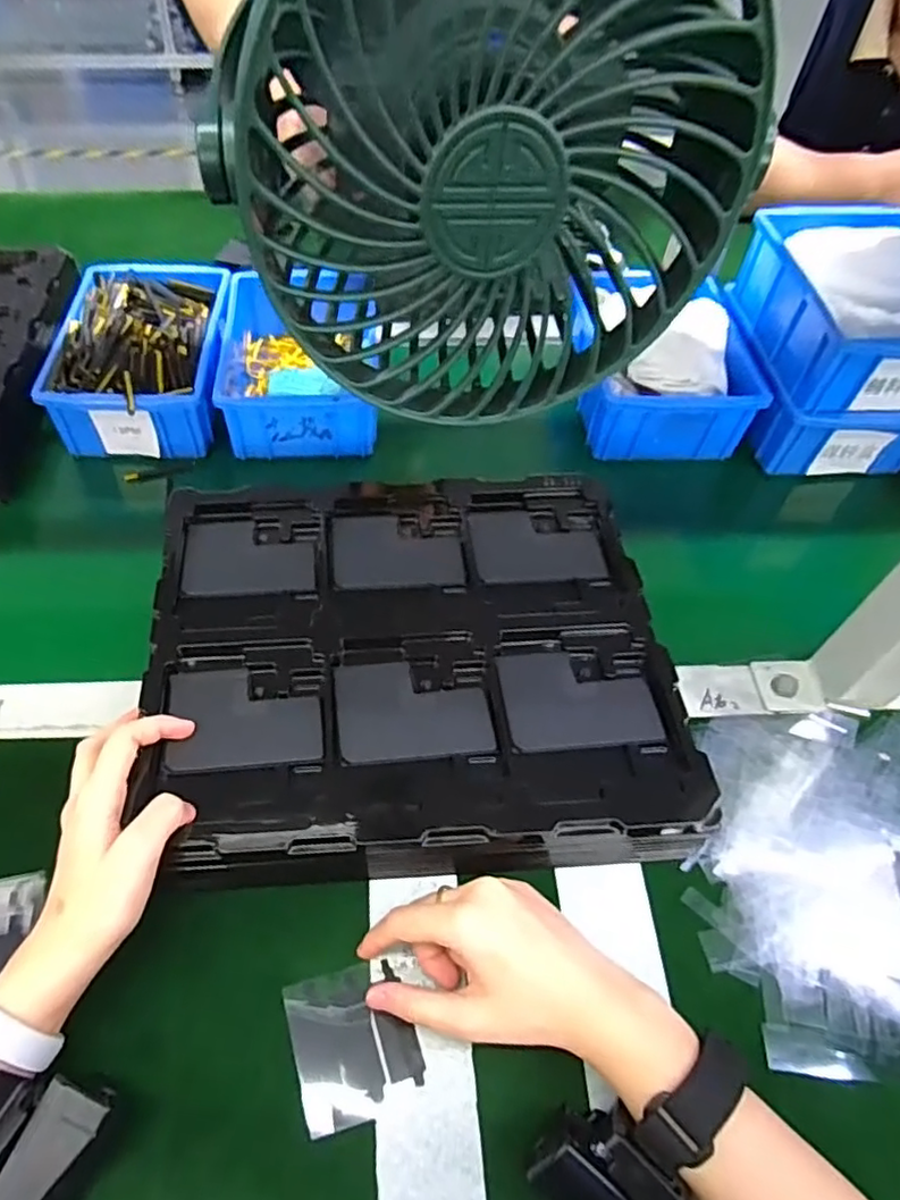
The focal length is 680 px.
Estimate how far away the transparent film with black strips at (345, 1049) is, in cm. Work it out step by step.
Edges: (329, 973), (370, 1123)
Physical size ~ 8.0 cm
Size in the image = sqrt((370 - 329)**2 + (1123 - 973)**2) = 156 px
Depth = focal length * physical size / size in the image = 680 * 8.0 / 156 = 34.9 cm
